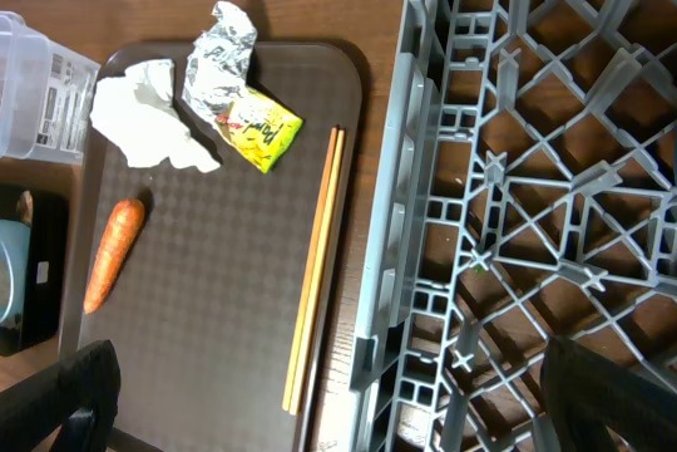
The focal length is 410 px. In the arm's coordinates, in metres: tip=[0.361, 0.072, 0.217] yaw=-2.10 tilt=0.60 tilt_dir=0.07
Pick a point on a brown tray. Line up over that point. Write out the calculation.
Brown tray: at (194, 318)
Where the gripper would land: (443, 289)
Offset right in the picture ≈ -0.230 m
Offset up in the picture ≈ -0.038 m
Picture right, in the arm's axes = (cos(yaw), sin(yaw)) = (cos(-2.10), sin(-2.10)) = (-0.505, -0.863)
Picture up, in the arm's axes = (-sin(yaw), cos(yaw)) = (0.863, -0.505)
Move = offset right * picture right + offset up * picture up = -0.230 * (-0.505, -0.863) + (-0.038) * (0.863, -0.505) = (0.083, 0.218) m
New position = tip + move = (0.361, 0.072) + (0.083, 0.218) = (0.444, 0.290) m
Distance to move = sqrt(0.083^2 + 0.218^2) = 0.233 m
Lined up to begin with (within 0.02 m)? 0.233 >= 0.02, so no
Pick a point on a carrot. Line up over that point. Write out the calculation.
Carrot: at (125, 221)
Where the gripper would land: (443, 289)
Offset right in the picture ≈ -0.295 m
Offset up in the picture ≈ 0.053 m
Picture right, in the arm's axes = (cos(yaw), sin(yaw)) = (cos(-2.10), sin(-2.10)) = (-0.505, -0.863)
Picture up, in the arm's axes = (-sin(yaw), cos(yaw)) = (0.863, -0.505)
Move = offset right * picture right + offset up * picture up = -0.295 * (-0.505, -0.863) + 0.053 * (0.863, -0.505) = (0.195, 0.228) m
New position = tip + move = (0.361, 0.072) + (0.195, 0.228) = (0.556, 0.300) m
Distance to move = sqrt(0.195^2 + 0.228^2) = 0.300 m
Lined up to begin with (within 0.02 m)? 0.300 >= 0.02, so no
